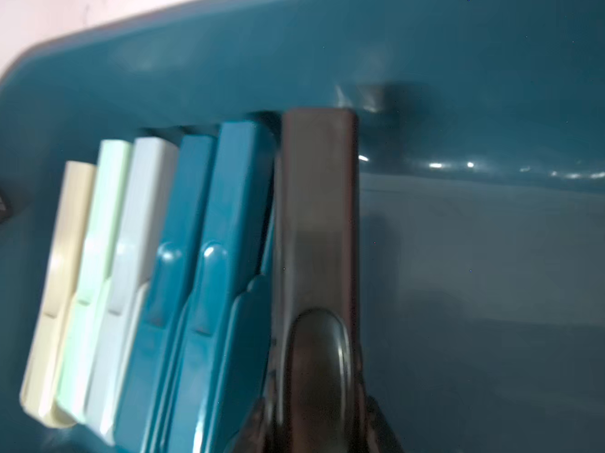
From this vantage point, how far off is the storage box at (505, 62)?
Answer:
Roughly 8 cm from the viewpoint.
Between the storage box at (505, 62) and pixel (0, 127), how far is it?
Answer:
Around 22 cm.
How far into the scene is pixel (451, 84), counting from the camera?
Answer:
The depth is 9 cm.
